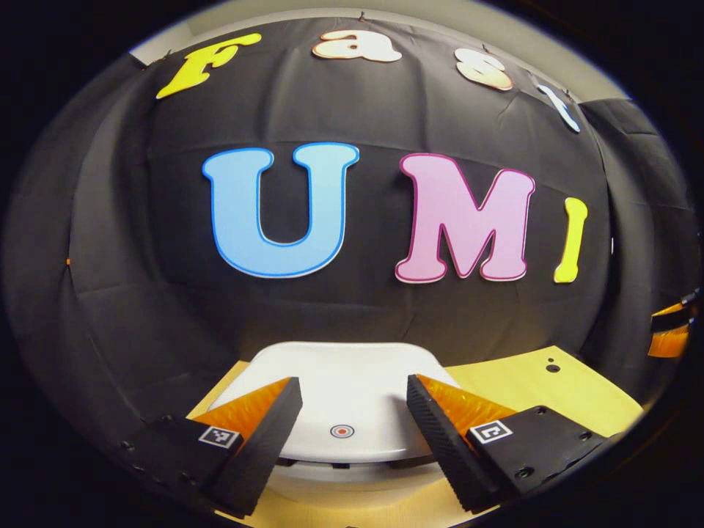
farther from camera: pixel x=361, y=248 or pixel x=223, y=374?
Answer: pixel x=223, y=374
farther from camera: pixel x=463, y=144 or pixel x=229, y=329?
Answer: pixel x=229, y=329
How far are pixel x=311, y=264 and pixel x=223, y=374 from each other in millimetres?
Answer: 512 millimetres
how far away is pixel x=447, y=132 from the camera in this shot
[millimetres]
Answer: 406 millimetres
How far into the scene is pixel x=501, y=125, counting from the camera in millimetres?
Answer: 400 millimetres
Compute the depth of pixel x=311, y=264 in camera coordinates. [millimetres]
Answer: 467 millimetres
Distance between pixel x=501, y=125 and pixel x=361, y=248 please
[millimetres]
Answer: 522 millimetres
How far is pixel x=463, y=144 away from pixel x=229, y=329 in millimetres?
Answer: 755 millimetres
